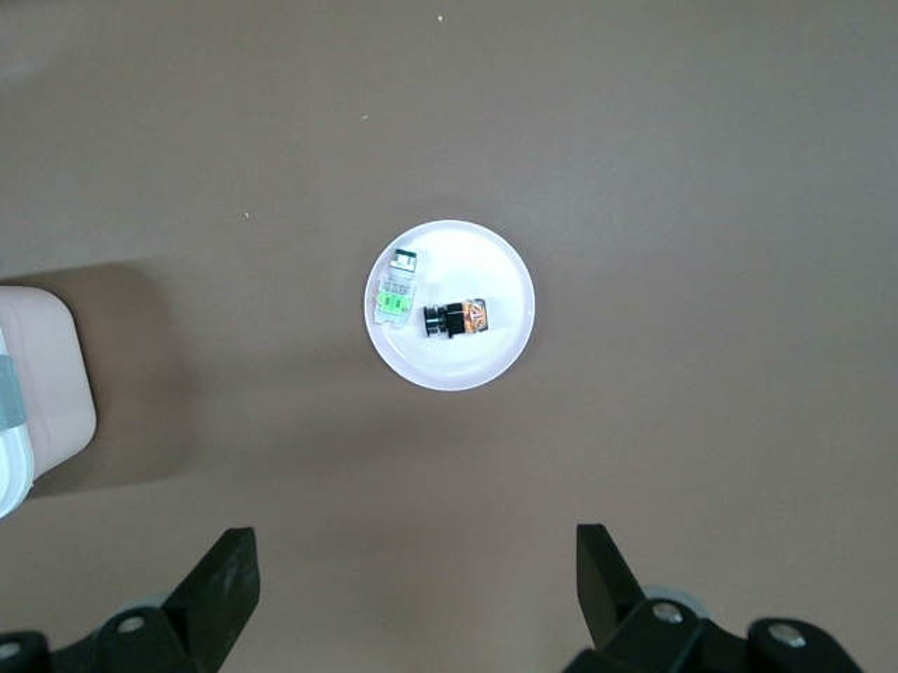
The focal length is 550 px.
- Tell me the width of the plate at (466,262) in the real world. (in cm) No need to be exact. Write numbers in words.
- eighteen centimetres
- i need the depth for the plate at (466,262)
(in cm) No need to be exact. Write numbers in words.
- fifty-nine centimetres
